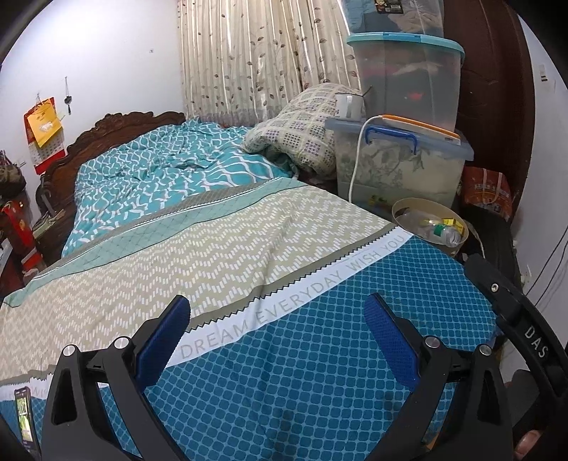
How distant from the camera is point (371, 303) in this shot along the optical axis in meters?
0.106

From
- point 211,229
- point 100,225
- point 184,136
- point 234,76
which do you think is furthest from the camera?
point 184,136

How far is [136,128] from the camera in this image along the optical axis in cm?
162.3

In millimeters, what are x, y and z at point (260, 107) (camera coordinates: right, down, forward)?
(-144, -1015, 1464)

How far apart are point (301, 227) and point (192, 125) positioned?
211.9 cm

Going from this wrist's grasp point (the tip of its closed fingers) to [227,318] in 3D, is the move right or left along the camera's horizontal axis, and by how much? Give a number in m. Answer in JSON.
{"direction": "left", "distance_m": 0.067}

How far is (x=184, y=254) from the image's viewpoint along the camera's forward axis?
0.399 metres

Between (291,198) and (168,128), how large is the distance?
198.4 centimetres

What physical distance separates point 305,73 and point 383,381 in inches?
59.51

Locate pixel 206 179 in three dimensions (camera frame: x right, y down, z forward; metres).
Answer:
(-0.268, -0.218, 0.759)

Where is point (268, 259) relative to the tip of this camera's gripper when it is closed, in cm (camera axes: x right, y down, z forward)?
(-1.7, 0.0, 22.3)

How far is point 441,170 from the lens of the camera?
0.440 meters

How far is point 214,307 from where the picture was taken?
11.22 inches

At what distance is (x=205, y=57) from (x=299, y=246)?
220.4 cm

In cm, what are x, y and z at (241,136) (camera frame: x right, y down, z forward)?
(-26.2, -72.3, 141.0)

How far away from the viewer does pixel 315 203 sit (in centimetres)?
51.6

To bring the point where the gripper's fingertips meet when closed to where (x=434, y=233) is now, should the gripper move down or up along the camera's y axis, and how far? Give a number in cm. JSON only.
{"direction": "up", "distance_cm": 4.4}

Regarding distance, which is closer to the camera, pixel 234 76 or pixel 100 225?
pixel 100 225

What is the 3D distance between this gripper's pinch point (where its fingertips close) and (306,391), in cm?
13.4

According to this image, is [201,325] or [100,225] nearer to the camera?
[201,325]

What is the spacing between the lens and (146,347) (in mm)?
64

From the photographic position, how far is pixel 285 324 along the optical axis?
0.837 feet

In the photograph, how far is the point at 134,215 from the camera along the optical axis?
64.1 cm

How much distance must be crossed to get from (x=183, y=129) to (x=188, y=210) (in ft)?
5.978

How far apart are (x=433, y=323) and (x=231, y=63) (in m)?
2.014

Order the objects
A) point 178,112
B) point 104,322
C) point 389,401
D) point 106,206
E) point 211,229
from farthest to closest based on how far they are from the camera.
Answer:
point 178,112
point 106,206
point 211,229
point 104,322
point 389,401

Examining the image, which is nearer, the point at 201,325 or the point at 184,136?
the point at 201,325
